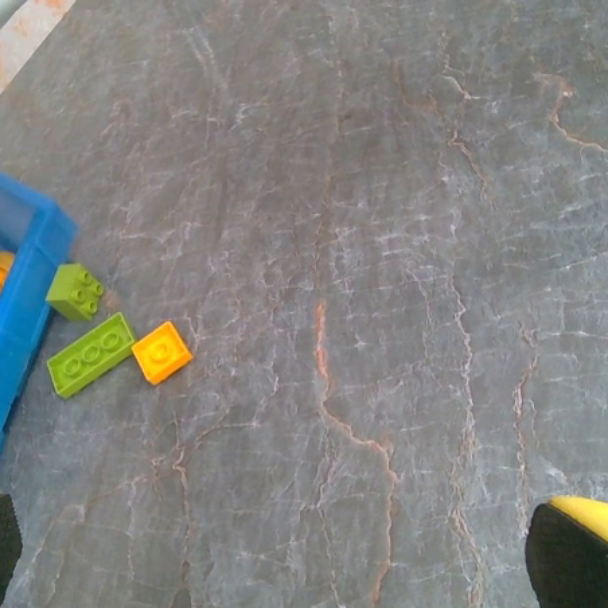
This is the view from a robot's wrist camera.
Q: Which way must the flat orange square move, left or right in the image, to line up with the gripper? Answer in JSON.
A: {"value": "right"}
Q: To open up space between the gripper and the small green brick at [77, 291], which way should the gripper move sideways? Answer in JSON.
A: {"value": "right"}
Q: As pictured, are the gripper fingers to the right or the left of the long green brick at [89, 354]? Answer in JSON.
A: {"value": "right"}
